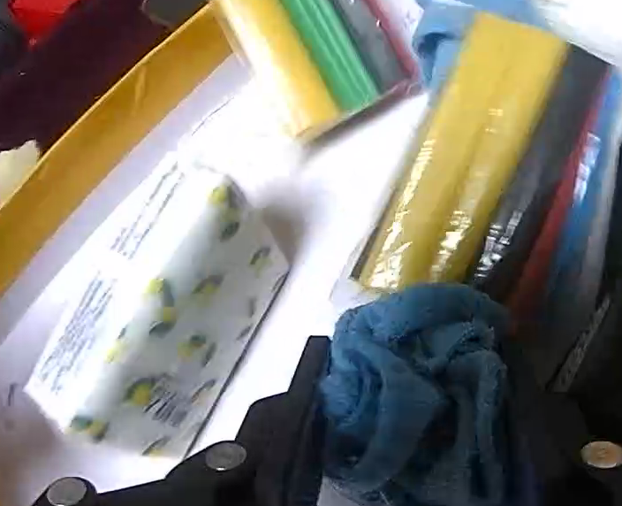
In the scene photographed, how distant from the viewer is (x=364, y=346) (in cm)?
10.7

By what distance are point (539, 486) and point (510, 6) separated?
0.451 feet

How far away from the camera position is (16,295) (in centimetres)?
19.4

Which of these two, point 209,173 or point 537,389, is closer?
point 537,389

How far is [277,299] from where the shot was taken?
168 millimetres

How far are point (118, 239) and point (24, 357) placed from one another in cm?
9.8

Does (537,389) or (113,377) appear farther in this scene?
(113,377)

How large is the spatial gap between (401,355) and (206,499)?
0.165 feet

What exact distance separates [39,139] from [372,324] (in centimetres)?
21.3

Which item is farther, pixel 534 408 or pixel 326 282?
pixel 326 282

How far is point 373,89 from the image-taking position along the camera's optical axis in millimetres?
175

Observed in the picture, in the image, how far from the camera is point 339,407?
0.341 ft

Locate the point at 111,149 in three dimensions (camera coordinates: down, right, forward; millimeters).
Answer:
(-37, -76, 192)

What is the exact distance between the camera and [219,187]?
13.3 centimetres

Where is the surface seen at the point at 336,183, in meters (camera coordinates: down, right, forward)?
(-0.023, 0.008, 0.180)

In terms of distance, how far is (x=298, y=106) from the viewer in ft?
0.570

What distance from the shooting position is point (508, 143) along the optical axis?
0.131 metres
